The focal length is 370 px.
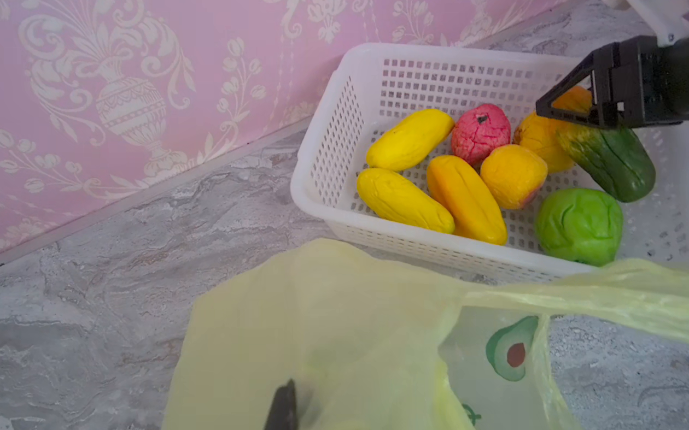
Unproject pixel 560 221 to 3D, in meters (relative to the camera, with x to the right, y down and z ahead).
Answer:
(0.212, 0.004, 0.401)

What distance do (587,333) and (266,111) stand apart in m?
0.460

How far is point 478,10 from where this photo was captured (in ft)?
2.037

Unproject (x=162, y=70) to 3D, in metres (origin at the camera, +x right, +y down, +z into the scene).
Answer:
(-0.226, -0.167, 0.422)

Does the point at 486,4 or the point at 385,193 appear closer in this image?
the point at 385,193

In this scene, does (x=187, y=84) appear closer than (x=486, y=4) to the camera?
Yes

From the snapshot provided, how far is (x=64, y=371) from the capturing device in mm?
378

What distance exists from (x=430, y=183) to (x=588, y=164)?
152 millimetres

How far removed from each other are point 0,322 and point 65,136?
227mm

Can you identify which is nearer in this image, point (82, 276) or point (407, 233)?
point (407, 233)

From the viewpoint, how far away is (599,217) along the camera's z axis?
38.4 cm

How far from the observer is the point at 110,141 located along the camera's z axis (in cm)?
44.9

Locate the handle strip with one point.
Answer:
(656,304)

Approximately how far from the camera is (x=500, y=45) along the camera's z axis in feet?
2.096

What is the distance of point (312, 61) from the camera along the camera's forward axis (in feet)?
1.720

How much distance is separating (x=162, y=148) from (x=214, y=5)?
0.202 metres

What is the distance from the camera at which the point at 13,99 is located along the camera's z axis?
358 millimetres

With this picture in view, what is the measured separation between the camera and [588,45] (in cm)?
62.9
